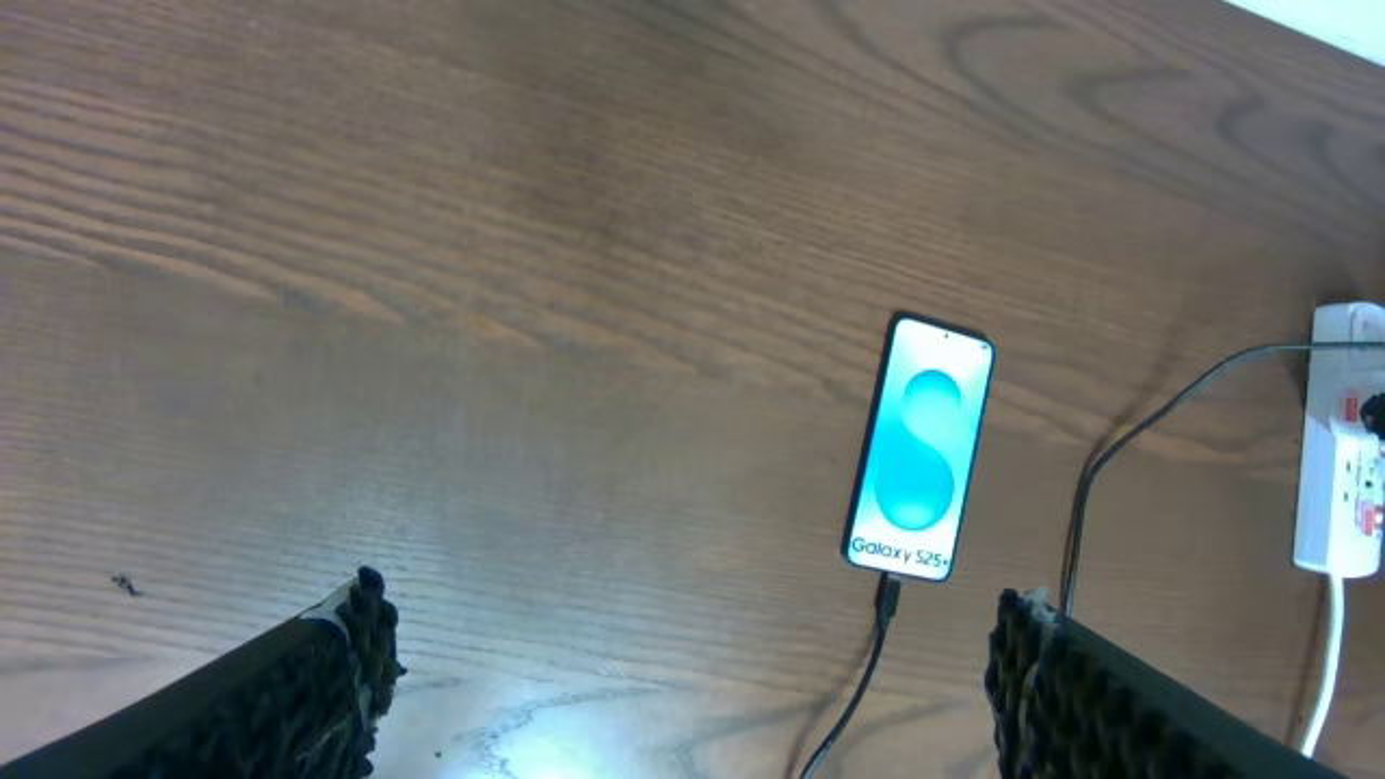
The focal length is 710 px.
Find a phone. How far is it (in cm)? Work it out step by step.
Location: (901, 533)
Edges: (894, 571), (945, 323)
Size in the image = √((945 − 894)² + (571 − 323)²) = 253 px
True size ≈ 15.9 cm
Depth = focal length × true size ÷ size in the image = 710 × 15.9 ÷ 253 = 44.6 cm
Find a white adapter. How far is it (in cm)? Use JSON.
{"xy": [1344, 464], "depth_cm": 51.5}
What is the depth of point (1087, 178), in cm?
48.9
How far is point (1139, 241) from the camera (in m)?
0.50
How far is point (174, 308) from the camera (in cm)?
34.0
